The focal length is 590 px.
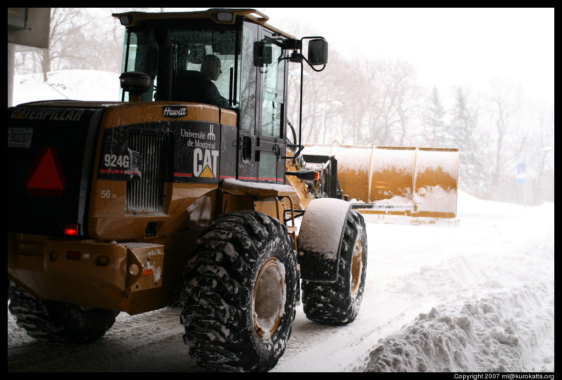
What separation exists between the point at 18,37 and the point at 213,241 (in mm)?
5528

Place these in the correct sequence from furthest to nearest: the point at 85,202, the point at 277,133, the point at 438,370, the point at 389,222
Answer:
the point at 389,222 → the point at 277,133 → the point at 438,370 → the point at 85,202

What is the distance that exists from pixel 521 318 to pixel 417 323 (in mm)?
1445

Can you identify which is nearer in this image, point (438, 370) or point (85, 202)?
point (85, 202)

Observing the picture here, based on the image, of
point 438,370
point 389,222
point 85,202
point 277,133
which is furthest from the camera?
point 389,222

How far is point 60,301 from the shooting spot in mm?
4453

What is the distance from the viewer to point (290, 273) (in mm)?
4898

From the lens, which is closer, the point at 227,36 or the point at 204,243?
the point at 204,243

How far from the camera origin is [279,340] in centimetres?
473

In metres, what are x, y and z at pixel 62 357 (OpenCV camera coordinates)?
(-1.85, 1.41, 4.97)

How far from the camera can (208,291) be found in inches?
159

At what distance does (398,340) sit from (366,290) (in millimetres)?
3243

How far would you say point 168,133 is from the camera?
4379 mm

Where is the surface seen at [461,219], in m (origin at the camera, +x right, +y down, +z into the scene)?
(6.04, 0.98, 19.61)

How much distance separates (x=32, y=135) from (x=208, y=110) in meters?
1.30

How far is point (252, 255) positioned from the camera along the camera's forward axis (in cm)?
425

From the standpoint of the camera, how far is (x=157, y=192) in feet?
14.2

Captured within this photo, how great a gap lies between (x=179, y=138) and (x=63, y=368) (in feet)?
6.87

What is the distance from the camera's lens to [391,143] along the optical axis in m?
50.8

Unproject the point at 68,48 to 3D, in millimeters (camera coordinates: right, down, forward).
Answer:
(-12478, -8313, 34562)

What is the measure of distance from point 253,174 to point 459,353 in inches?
92.0

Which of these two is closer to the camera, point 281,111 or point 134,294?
point 134,294

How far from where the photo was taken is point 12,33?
804 cm
